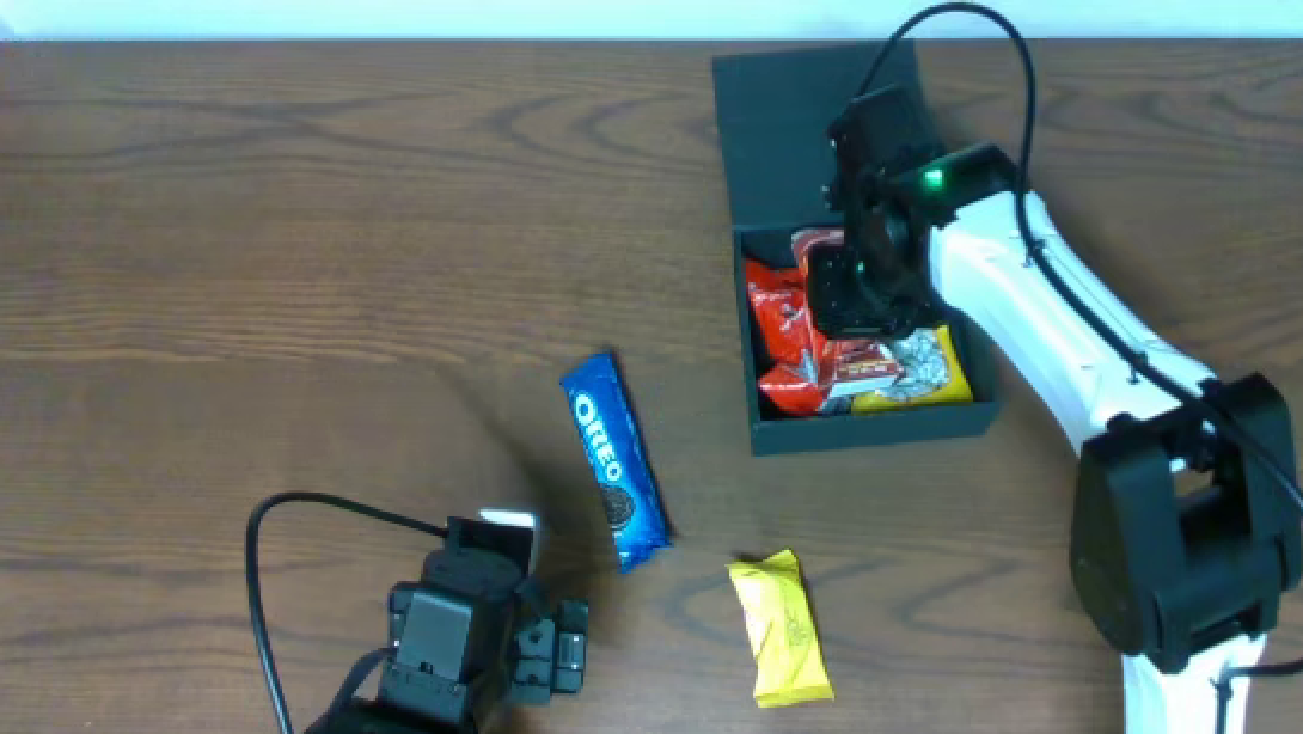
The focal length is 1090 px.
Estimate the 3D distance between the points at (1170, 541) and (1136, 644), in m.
0.059
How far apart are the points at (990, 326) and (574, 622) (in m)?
0.352
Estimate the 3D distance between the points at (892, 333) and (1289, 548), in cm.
35.2
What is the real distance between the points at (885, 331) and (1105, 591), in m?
0.320
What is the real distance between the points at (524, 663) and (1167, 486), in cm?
44.0
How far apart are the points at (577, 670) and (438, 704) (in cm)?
16.2
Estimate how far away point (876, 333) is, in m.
0.807
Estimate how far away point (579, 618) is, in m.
0.757
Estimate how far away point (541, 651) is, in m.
0.735
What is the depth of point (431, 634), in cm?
59.9
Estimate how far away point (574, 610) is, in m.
0.756
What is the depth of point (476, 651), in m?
0.622
